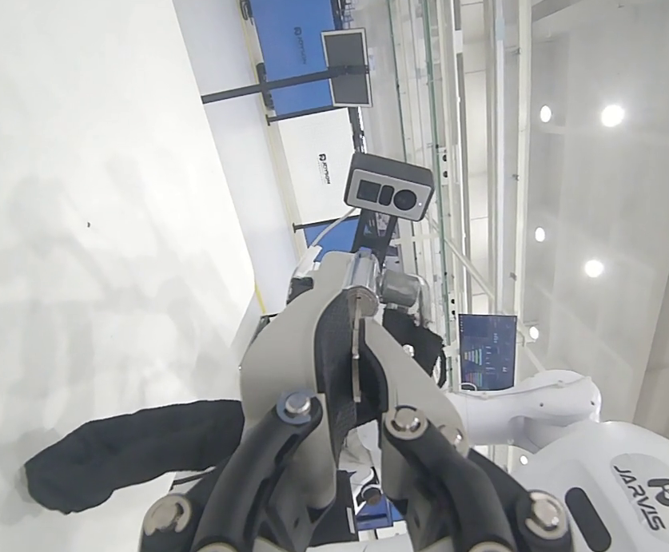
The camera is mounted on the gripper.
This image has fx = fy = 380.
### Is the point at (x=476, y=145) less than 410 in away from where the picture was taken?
Yes.

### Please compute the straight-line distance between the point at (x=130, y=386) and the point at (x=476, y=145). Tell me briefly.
About 222.4 in.

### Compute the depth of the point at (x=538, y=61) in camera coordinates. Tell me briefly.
Looks like 181.3 in.

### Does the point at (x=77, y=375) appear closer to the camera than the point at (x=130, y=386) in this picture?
Yes.

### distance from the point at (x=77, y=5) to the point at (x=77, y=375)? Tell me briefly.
About 13.1 in apart.

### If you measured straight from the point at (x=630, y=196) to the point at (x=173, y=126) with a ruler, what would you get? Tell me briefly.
Looks like 190.8 in.

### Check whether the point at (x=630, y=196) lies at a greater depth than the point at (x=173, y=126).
Yes.

